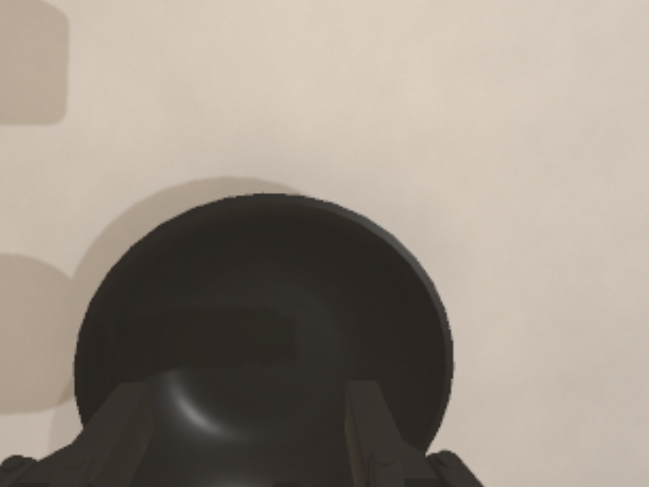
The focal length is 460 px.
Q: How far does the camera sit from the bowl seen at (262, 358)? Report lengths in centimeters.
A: 19.5 centimeters
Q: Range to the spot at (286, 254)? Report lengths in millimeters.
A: 184 millimeters
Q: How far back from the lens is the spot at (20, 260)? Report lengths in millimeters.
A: 176 millimeters
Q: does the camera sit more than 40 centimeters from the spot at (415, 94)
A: no
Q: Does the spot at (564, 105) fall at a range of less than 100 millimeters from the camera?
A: no
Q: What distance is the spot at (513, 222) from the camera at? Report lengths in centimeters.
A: 20.2 centimeters
